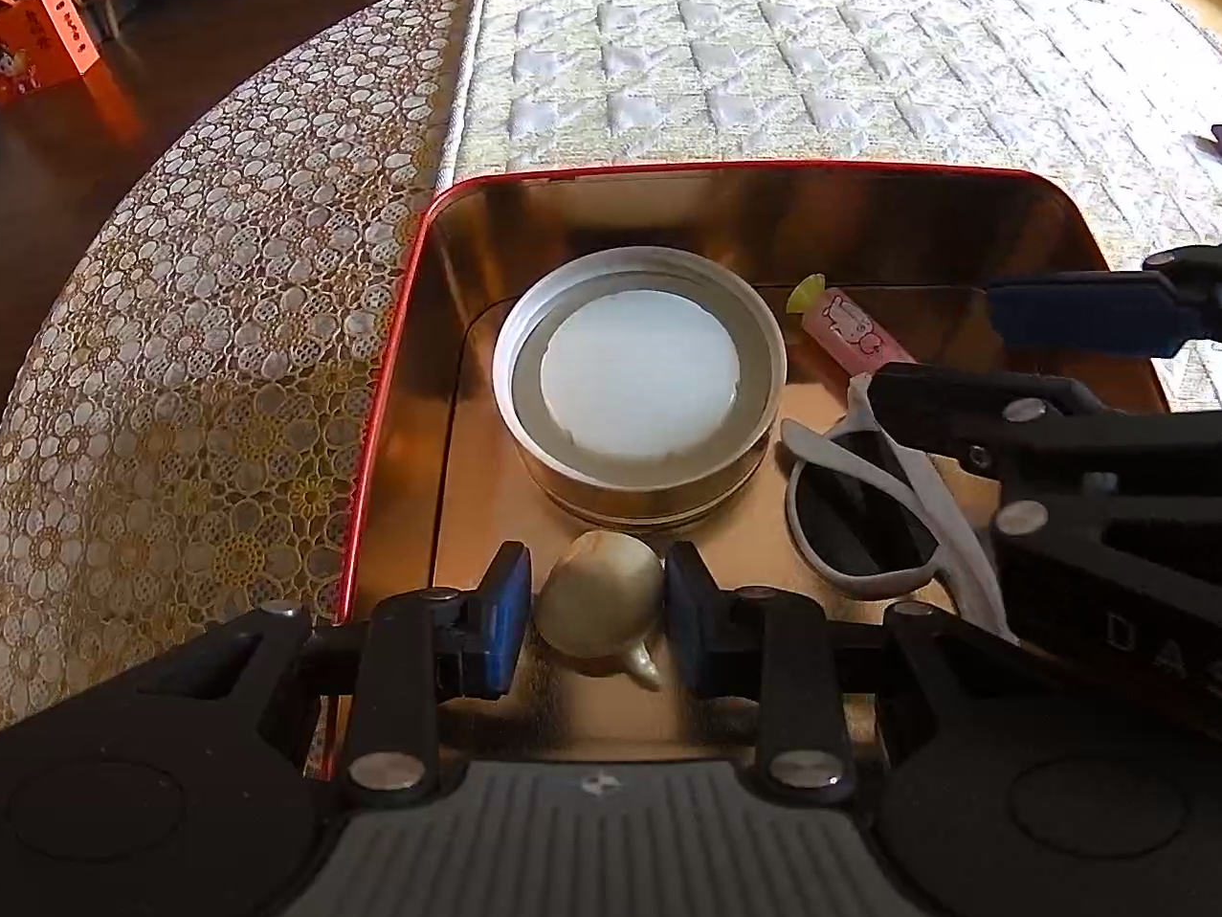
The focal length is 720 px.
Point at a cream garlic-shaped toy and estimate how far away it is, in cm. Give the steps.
Location: (603, 594)
Opposite edges: (592, 658), (637, 539)
Apparent span = sqrt((637 - 592)**2 + (658 - 539)**2) = 127 px
Actual span ~ 2.5 cm
Distance from the camera = focal length * actual span / apparent span = 720 * 2.5 / 127 = 14.2 cm
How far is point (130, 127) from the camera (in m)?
1.287
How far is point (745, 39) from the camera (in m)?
0.319
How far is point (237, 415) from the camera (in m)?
0.234
